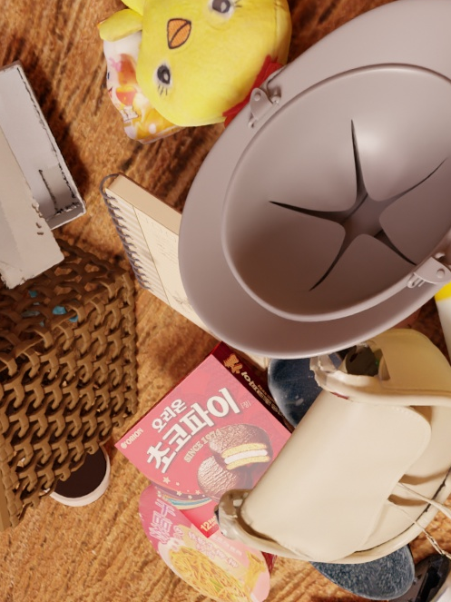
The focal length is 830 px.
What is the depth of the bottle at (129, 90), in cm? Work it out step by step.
Edge pixels: (111, 38), (155, 141)
Real size ≈ 9.5 cm
Size in pixels = sqrt((155 - 111)^2 + (141 - 38)^2) = 112 px
Depth = focal length * real size / size in pixels = 830 * 9.5 / 112 = 70.4 cm
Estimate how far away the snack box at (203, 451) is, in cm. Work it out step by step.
Edge pixels: (151, 483), (262, 372)
Real size ≈ 15.5 cm
Size in pixels = sqrt((262 - 151)^2 + (483 - 372)^2) = 157 px
Depth = focal length * real size / size in pixels = 830 * 15.5 / 157 = 81.9 cm
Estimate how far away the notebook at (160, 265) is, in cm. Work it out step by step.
Edge pixels: (106, 176), (211, 334)
Real size ≈ 16.9 cm
Size in pixels = sqrt((211 - 106)^2 + (334 - 176)^2) = 190 px
Depth = focal length * real size / size in pixels = 830 * 16.9 / 190 = 73.8 cm
